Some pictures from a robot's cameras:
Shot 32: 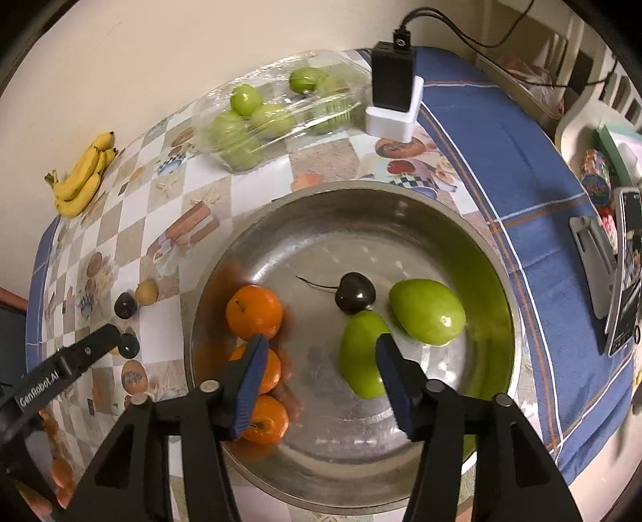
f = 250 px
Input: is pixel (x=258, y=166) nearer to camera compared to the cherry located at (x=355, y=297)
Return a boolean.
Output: False
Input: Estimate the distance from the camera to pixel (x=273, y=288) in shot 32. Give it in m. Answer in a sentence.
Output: Along the camera's viewing axis, pixel (x=273, y=288) in shot 32 is 0.194 m out.
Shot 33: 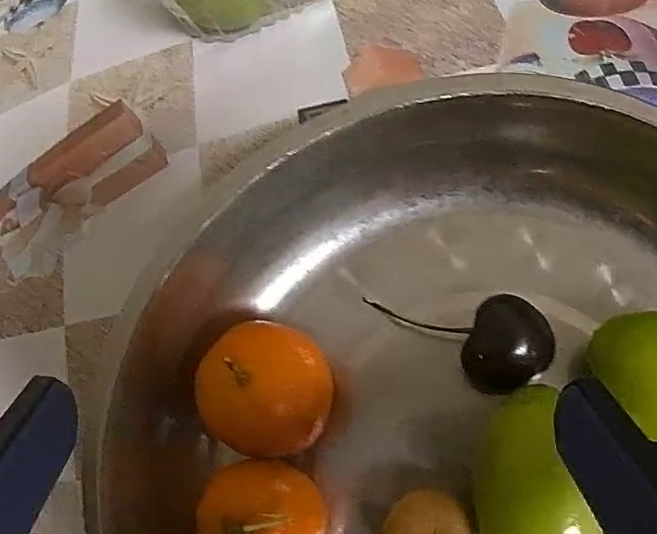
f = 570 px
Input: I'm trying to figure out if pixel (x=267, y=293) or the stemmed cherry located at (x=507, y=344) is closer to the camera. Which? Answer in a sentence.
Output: Between pixel (x=267, y=293) and the stemmed cherry located at (x=507, y=344), the one closer to the camera is the stemmed cherry located at (x=507, y=344).
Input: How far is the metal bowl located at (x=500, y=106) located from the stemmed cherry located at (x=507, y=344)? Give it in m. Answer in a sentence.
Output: Going straight from the metal bowl located at (x=500, y=106) to the stemmed cherry located at (x=507, y=344) covers 0.073 m.
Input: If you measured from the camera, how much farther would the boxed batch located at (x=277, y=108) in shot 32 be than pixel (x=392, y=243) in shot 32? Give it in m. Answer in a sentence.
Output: Behind pixel (x=392, y=243) in shot 32, at a greater camera distance, sits the boxed batch located at (x=277, y=108) in shot 32, by 0.032 m.
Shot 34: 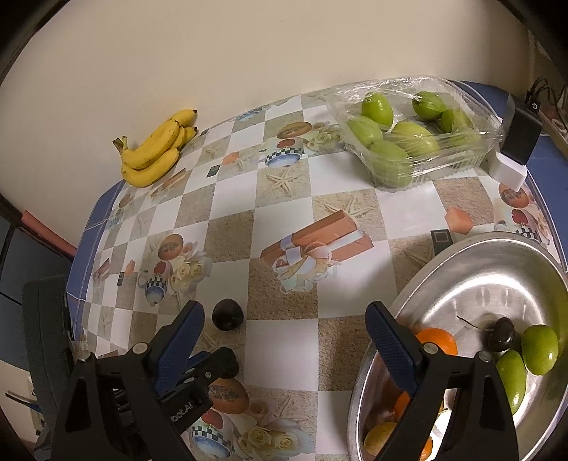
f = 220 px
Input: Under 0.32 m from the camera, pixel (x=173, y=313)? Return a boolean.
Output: True
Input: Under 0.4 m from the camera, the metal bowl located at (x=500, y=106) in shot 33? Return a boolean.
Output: True
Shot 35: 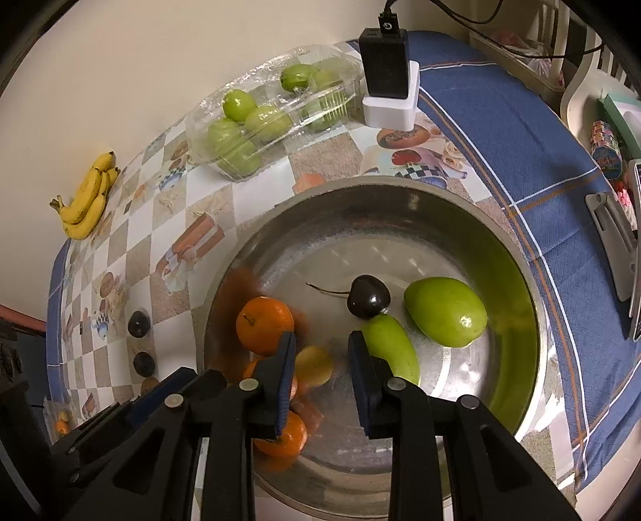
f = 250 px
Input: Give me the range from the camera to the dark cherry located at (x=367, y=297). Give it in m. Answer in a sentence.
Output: The dark cherry located at (x=367, y=297) lies at roughly 0.150 m from the camera.
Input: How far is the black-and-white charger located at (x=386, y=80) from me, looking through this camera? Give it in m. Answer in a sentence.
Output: As far as I can tell, the black-and-white charger located at (x=386, y=80) is 0.161 m from the camera.
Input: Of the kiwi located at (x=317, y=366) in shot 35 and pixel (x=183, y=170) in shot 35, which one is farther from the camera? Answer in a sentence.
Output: For pixel (x=183, y=170) in shot 35 versus the kiwi located at (x=317, y=366) in shot 35, the deeper object is pixel (x=183, y=170) in shot 35.
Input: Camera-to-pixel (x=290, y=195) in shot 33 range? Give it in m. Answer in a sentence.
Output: The z-distance from the camera to pixel (x=290, y=195) in shot 33 is 0.181 m.
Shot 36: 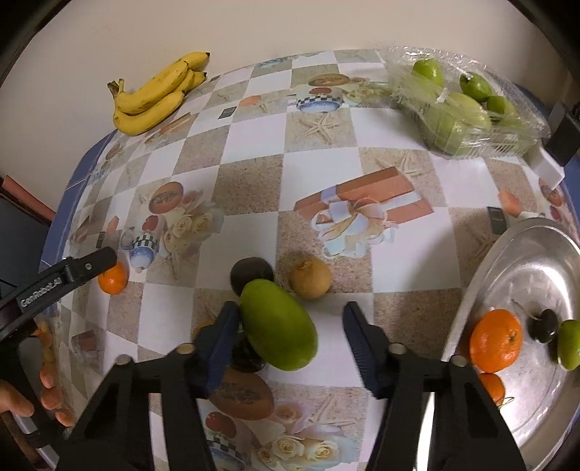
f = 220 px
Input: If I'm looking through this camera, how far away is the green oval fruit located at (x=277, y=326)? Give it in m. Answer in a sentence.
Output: The scene depth at the green oval fruit located at (x=277, y=326) is 0.107 m.
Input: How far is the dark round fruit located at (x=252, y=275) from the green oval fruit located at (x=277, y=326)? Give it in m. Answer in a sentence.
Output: The direct distance between the dark round fruit located at (x=252, y=275) and the green oval fruit located at (x=277, y=326) works out to 0.040 m.
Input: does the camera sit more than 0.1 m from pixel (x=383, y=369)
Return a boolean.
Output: False
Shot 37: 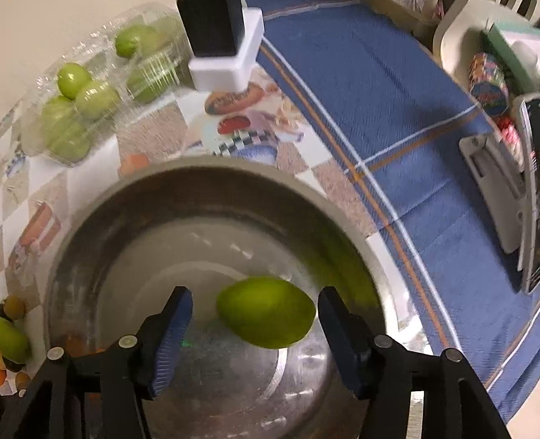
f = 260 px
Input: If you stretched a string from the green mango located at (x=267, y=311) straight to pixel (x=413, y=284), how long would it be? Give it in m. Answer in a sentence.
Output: From the green mango located at (x=267, y=311) to pixel (x=413, y=284) it is 0.107 m.
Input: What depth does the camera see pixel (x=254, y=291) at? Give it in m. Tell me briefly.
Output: The distance from the camera to pixel (x=254, y=291) is 0.127 m.
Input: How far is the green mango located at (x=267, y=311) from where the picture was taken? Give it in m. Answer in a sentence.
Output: In this image, the depth of the green mango located at (x=267, y=311) is roughly 0.121 m.
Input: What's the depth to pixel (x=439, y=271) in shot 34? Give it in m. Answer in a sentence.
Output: The picture puts pixel (x=439, y=271) in shot 34 at a depth of 0.124 m.
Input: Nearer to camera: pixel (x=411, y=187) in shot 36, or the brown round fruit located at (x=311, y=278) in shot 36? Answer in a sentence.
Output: Looking at pixel (x=411, y=187) in shot 36 and the brown round fruit located at (x=311, y=278) in shot 36, what sits nearer the lens is the brown round fruit located at (x=311, y=278) in shot 36.
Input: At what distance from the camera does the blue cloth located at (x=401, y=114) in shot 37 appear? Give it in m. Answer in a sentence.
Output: The blue cloth located at (x=401, y=114) in shot 37 appears at a camera distance of 0.195 m.
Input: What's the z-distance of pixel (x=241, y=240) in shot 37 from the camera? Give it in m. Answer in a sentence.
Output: Pixel (x=241, y=240) in shot 37 lies at roughly 0.168 m from the camera.
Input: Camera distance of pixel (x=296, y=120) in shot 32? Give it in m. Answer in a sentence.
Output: As far as I can tell, pixel (x=296, y=120) in shot 32 is 0.203 m from the camera.
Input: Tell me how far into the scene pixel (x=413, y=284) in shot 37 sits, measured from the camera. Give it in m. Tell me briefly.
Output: The scene depth at pixel (x=413, y=284) in shot 37 is 0.156 m.
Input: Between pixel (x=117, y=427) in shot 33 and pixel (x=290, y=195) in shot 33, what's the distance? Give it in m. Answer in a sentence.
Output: Measured point to point, pixel (x=117, y=427) in shot 33 and pixel (x=290, y=195) in shot 33 are 0.091 m apart.
